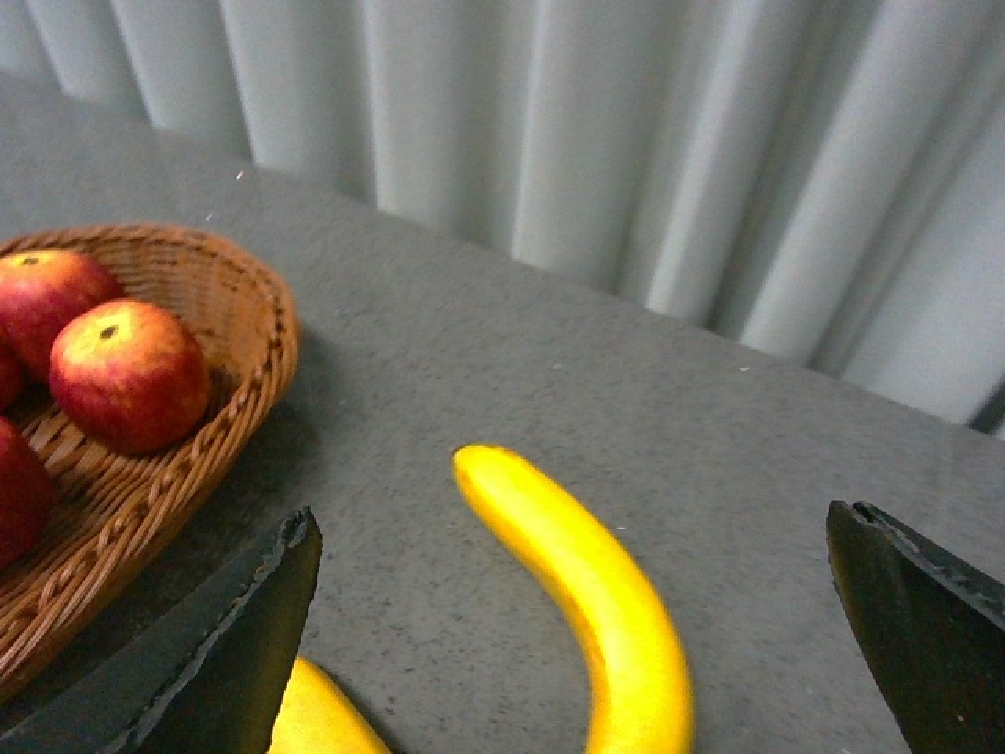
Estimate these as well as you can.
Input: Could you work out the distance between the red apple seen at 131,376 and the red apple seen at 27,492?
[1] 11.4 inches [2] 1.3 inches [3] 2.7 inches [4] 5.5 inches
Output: 3
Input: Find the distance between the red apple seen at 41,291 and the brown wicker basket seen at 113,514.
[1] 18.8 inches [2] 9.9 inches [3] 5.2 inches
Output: 3
